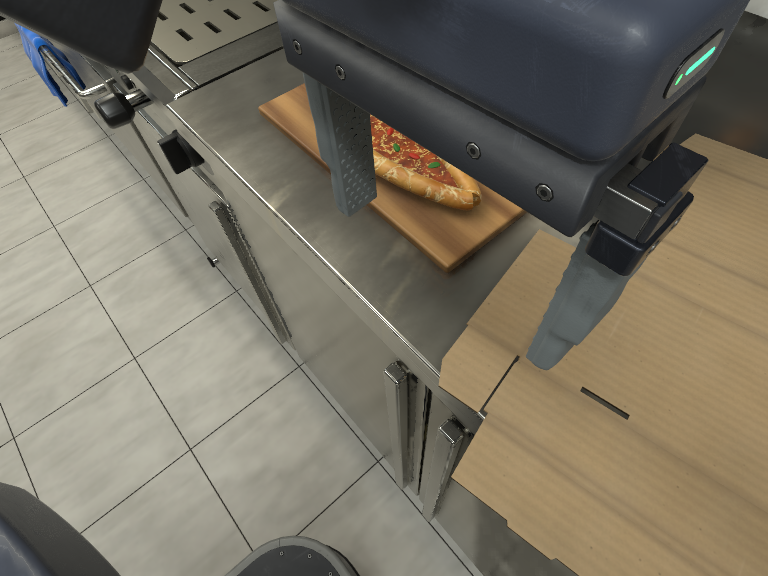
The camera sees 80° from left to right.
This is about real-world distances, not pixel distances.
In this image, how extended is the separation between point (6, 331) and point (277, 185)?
147.6 centimetres

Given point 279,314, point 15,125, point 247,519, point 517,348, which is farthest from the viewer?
point 15,125

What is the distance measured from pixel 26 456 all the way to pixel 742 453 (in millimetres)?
1560

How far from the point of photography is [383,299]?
0.407 metres

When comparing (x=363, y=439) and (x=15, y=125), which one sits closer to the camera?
(x=363, y=439)

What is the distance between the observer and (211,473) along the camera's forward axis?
3.927ft

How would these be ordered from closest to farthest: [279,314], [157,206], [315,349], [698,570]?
[698,570]
[315,349]
[279,314]
[157,206]

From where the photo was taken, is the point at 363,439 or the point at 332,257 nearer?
the point at 332,257

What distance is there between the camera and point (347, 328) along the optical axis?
0.592 metres

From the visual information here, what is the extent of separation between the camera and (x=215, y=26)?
0.681 meters

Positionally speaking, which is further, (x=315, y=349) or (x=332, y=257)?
(x=315, y=349)

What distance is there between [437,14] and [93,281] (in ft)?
5.790

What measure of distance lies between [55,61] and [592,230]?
53.09 inches

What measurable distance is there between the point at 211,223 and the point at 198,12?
1.430 ft

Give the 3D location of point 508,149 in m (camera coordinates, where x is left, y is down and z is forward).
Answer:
(-0.028, -0.031, 0.104)

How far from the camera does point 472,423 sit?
366mm

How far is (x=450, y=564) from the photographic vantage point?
3.489 ft

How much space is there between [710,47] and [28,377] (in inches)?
68.12

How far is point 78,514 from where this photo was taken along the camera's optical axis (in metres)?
1.157

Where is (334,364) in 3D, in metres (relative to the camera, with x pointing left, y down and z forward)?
(0.090, 0.139, 0.840)

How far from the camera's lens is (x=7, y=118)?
207.8cm

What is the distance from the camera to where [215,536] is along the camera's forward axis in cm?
111.6

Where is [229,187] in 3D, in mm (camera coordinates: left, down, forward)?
(218, -142, 651)
